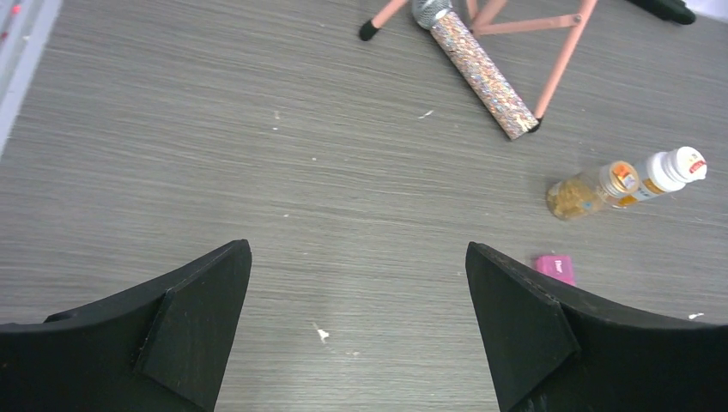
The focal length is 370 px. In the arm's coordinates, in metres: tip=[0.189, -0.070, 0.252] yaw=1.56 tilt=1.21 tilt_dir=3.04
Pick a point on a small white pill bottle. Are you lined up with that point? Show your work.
Small white pill bottle: pixel (676, 167)
Spot straight below the gripper: (300, 299)
Gap right in the image ≈ 0.402 m
Gap up in the image ≈ 0.145 m
Image right, in the arm's axes = (cos(yaw), sin(yaw)) = (cos(1.56), sin(1.56)) = (0.011, 1.000)
Image up, in the arm's axes = (-sin(yaw), cos(yaw)) = (-1.000, 0.011)
Move = gap right × image right + gap up × image up = 0.402 × (0.011, 1.000) + 0.145 × (-1.000, 0.011) = (-0.141, 0.404) m
Goal = tip + move = (0.189, -0.070) + (-0.141, 0.404) = (0.048, 0.334) m
Distance to move = √((-0.141)² + 0.404²) = 0.428 m
Lined up (within 0.02 m)? 0.428 ≥ 0.02, so no
